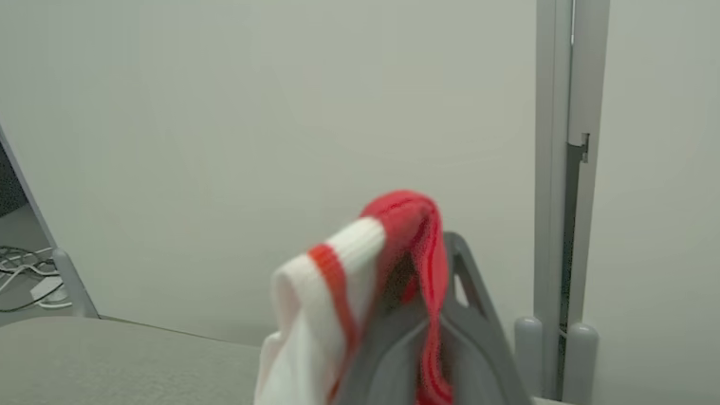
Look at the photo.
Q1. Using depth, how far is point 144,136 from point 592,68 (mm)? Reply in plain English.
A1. They're about 671 mm apart.

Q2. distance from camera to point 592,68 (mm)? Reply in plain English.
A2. Roughly 452 mm from the viewpoint.

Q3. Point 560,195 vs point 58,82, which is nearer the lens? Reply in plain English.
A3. Going with point 560,195.

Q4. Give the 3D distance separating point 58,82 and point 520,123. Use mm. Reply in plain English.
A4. approx 753 mm

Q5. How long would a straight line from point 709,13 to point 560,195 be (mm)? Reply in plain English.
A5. Around 236 mm, point to point.

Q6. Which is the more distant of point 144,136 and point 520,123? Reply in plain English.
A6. Point 144,136 sits farther back.

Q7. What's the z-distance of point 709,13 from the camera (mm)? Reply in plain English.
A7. Looks like 381 mm.

